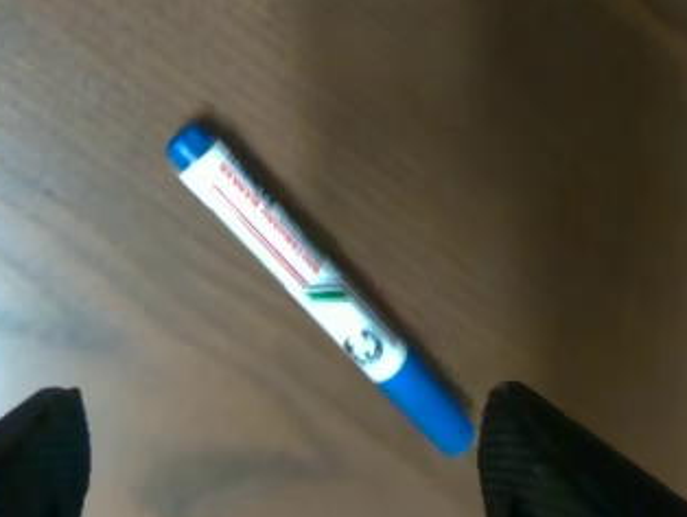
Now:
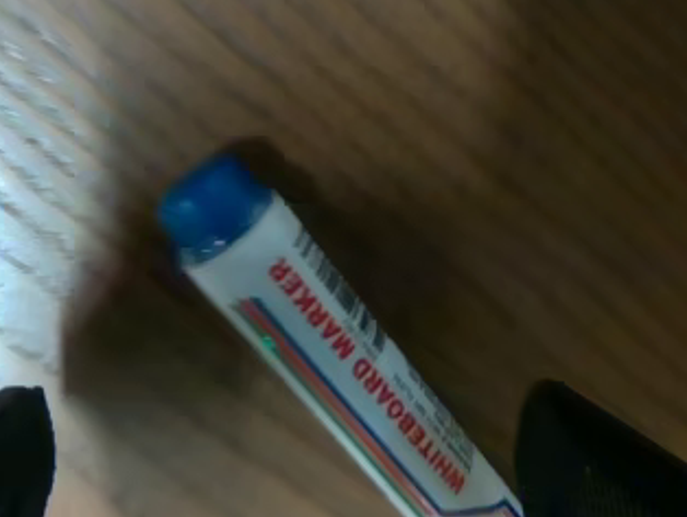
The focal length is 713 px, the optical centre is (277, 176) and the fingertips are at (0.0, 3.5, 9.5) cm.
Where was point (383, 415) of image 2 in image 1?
[276, 236]
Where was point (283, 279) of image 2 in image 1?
[225, 171]
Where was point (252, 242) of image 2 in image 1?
[209, 156]
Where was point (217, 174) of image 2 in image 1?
[189, 132]
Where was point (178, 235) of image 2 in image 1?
[173, 159]
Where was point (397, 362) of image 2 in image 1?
[280, 211]
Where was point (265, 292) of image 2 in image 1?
[217, 179]
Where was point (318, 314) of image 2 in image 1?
[241, 187]
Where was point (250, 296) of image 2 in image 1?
[210, 183]
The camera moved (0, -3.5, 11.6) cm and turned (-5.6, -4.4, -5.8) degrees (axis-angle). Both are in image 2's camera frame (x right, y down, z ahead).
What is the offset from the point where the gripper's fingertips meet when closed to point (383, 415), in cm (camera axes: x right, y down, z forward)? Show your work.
Same point in image 1: (276, 236)
Lens distortion: small
Without the rotation = (276, 236) rotated by (5.6, 4.4, 5.8) degrees = (328, 169)
Parallax in y = 169 − 415 = -246 px
Pixels from centre = 169 − 176 = -7 px
Depth = (focal length × move down − pixels from centre × move ahead) / parallax = (713 × (-3.5) − (-7) × 11.6) / (-246) = (-2495.5 − (-81.2)) / (-246) = -2414.3 / (-246) = 9.8 cm
Right of the camera = (x − centre x) × depth / focal length = (383 − 277) × 9.8 / 713 = 1.5 cm
Down from the camera = (y − centre y) × depth / focal length = (415 − 176) × 9.8 / 713 = 3.3 cm
Offset = (right, down, depth) − fingertips = (1.5, 3.3, 9.8) − (0.0, 3.5, 9.5) = (1.5, -0.2, 0.3) cm
Between the fingers? yes
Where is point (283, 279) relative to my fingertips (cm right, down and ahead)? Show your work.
Same point in image 1: (225, 171)
Lens distortion: small
Without the rotation = (225, 171) rotated by (5.6, 4.4, 5.8) degrees = (284, 99)
Parallax in y = 99 − 279 = -180 px
Pixels from centre = 99 − 176 = -77 px
Depth = (focal length × move down − pixels from centre × move ahead) / parallax = (713 × (-3.5) − (-77) × 11.6) / (-180) = (-2495.5 − (-893.2)) / (-180) = -1602.3 / (-180) = 8.9 cm
Right of the camera = (x − centre x) × depth / focal length = (283 − 277) × 8.9 / 713 = 0.1 cm
Down from the camera = (y − centre y) × depth / focal length = (279 − 176) × 8.9 / 713 = 1.3 cm
Offset = (right, down, depth) − fingertips = (0.1, 1.3, 8.9) − (0.0, 3.5, 9.5) = (0.1, -2.2, -0.6) cm
Between the fingers? no
